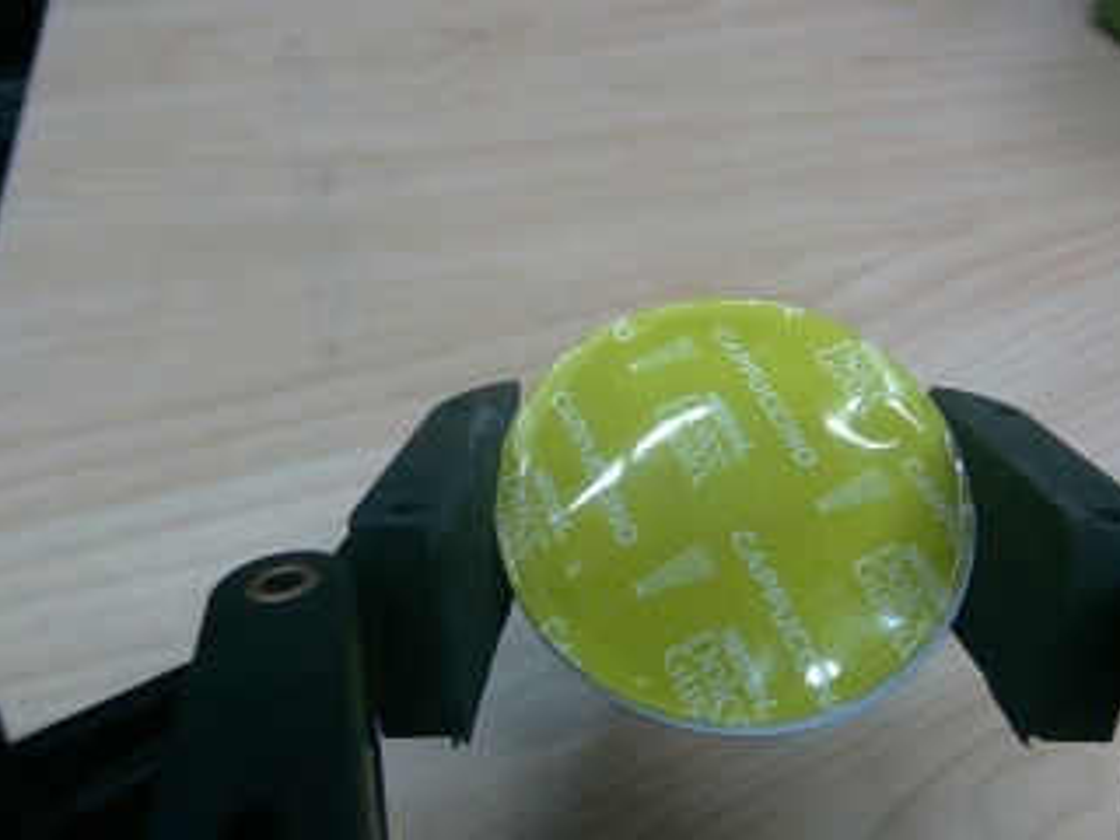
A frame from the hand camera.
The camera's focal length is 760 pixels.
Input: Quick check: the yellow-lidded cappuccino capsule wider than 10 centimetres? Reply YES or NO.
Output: NO
